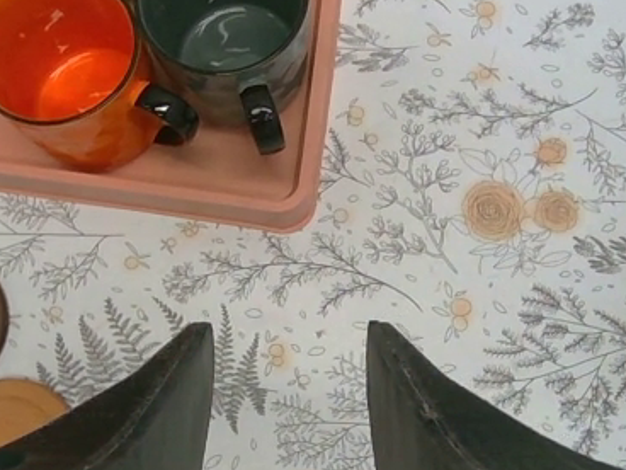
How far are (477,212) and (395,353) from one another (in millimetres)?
323

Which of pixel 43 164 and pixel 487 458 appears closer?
pixel 487 458

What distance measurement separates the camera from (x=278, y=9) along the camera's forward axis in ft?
1.314

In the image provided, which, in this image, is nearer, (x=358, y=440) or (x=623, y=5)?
(x=358, y=440)

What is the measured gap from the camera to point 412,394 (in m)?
0.100

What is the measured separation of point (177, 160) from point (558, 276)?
24.9 centimetres

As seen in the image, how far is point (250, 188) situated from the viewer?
0.412m

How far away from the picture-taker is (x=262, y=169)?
415 millimetres

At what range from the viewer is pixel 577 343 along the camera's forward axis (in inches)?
16.29

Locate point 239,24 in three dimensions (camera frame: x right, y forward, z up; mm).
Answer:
(-46, 412, 129)

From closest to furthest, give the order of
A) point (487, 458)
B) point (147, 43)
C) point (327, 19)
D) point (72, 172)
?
point (487, 458) → point (147, 43) → point (72, 172) → point (327, 19)

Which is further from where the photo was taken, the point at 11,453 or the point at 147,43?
the point at 147,43

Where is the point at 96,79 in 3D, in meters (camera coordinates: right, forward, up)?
(-0.135, 0.413, 0.097)

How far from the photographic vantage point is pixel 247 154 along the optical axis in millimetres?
416

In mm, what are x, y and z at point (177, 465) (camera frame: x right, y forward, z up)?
(-21, 103, -36)

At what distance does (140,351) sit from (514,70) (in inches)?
11.92

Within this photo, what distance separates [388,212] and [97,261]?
18.7 cm

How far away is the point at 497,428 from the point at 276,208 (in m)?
0.308

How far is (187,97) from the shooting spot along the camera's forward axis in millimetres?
366

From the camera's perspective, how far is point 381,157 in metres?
0.435

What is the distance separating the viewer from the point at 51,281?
0.415 metres

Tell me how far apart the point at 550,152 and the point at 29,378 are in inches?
14.11

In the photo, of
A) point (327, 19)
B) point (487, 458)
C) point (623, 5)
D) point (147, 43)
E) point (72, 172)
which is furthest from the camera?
point (623, 5)
